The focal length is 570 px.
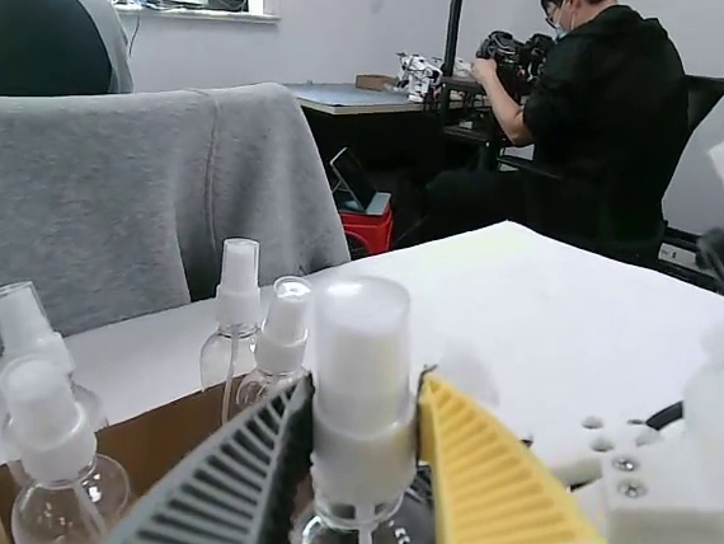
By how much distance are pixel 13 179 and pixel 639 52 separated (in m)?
1.501

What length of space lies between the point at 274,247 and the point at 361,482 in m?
0.527

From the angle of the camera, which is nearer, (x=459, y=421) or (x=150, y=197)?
(x=459, y=421)

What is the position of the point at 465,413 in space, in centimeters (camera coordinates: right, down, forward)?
(2.0, 2.7, 11.0)

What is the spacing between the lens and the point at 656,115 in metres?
1.462

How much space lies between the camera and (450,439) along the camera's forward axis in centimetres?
10.3

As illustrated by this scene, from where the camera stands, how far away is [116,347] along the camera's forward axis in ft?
1.683

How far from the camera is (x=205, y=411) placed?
36.2cm

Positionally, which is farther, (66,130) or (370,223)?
(370,223)

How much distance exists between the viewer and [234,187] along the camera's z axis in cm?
58.6

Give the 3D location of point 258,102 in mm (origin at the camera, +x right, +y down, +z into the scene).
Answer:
(-99, -163, 556)

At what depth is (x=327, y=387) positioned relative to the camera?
0.115 m

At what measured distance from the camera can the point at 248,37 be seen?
103.03 inches

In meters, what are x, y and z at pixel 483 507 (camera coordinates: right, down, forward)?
(0.019, 0.036, 0.087)

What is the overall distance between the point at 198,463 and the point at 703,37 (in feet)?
8.837

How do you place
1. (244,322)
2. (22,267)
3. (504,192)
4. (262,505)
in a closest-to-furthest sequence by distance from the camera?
1. (262,505)
2. (244,322)
3. (22,267)
4. (504,192)

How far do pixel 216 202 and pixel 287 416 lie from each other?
0.503 metres

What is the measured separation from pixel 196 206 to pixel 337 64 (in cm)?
251.5

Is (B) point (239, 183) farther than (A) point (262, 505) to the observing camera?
Yes

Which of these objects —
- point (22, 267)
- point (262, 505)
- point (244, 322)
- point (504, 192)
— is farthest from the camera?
point (504, 192)

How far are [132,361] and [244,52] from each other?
2416mm

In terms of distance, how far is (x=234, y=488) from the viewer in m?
0.091

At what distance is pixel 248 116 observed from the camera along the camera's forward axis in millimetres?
553
